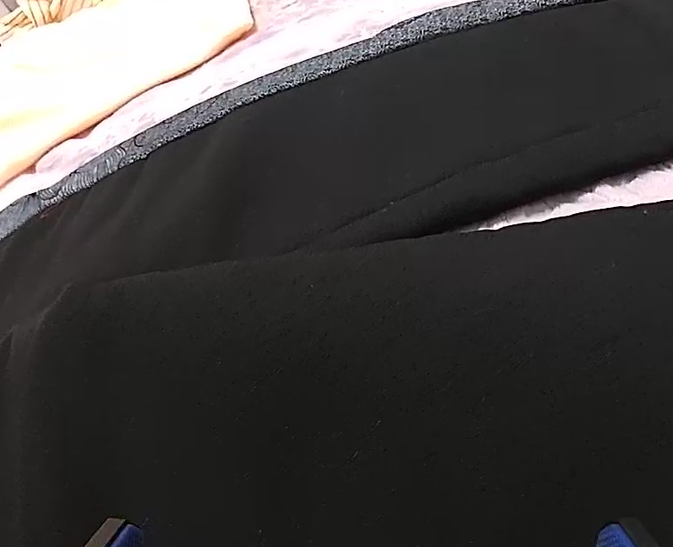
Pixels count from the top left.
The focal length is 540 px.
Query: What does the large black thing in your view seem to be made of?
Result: It seems to be made of soft, smooth fabric.
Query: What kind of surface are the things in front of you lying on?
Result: A pale pink, fluffy-looking surface
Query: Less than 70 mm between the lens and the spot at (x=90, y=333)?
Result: no
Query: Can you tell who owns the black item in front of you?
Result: No, I can't tell from the photo
